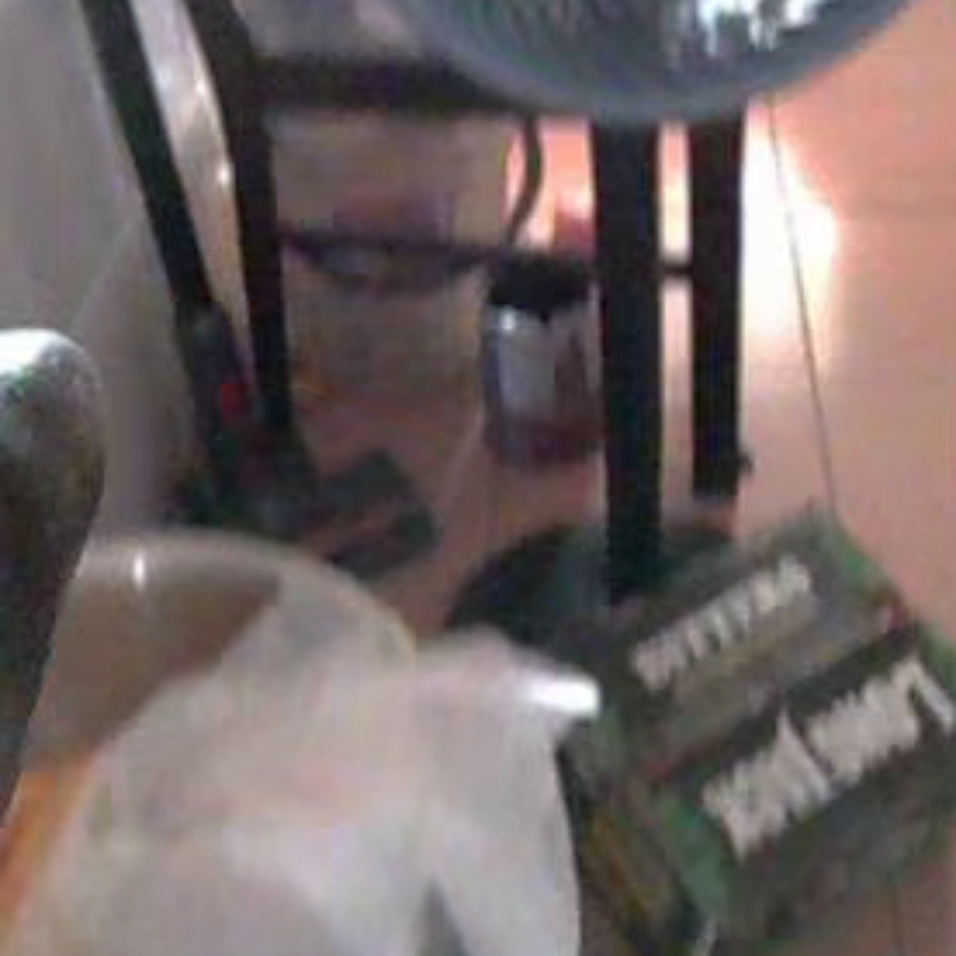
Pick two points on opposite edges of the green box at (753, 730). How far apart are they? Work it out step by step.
Actual span ≈ 20.6 cm
Edge pixels: (663, 589), (858, 892)
Span in the image = √((858 - 663)² + (892 - 589)²) = 360 px
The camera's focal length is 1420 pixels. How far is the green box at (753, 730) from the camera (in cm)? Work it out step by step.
Depth = focal length × actual span / span in the image = 1420 × 20.6 / 360 = 81.3 cm
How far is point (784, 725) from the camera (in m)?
0.805
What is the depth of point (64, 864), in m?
0.565
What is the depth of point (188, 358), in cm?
104.2
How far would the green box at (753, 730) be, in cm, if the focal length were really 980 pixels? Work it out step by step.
Depth = focal length × actual span / span in the image = 980 × 20.6 / 360 = 56.1 cm
